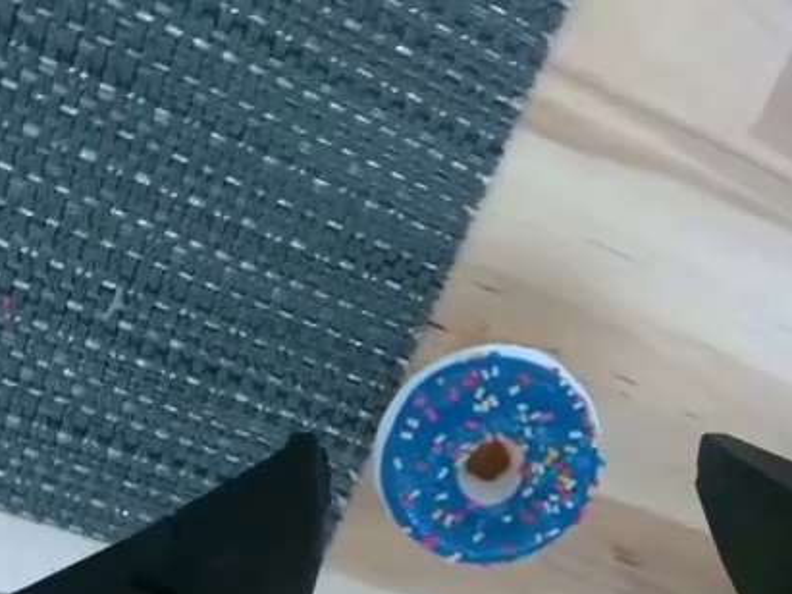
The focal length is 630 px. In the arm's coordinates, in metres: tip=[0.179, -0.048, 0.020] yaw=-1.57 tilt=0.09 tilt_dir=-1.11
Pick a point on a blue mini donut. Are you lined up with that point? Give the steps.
Blue mini donut: pixel (500, 396)
Spot straight below the gripper: (504, 413)
Error right in the picture ≈ -0.001 m
Error up in the picture ≈ 0.004 m
Picture right, in the arm's axes = (cos(yaw), sin(yaw)) = (cos(-1.57), sin(-1.57)) = (0.001, -1.000)
Picture up, in the arm's axes = (-sin(yaw), cos(yaw)) = (1.000, 0.001)
Move = error right * picture right + error up * picture up = -0.001 * (0.001, -1.000) + 0.004 * (1.000, 0.001) = (0.004, 0.001) m
New position = tip + move = (0.179, -0.048) + (0.004, 0.001) = (0.183, -0.047) m
Distance to move = sqrt(0.004^2 + 0.001^2) = 0.004 m
Lined up (within 0.02 m)? 0.004 < 0.02, so yes
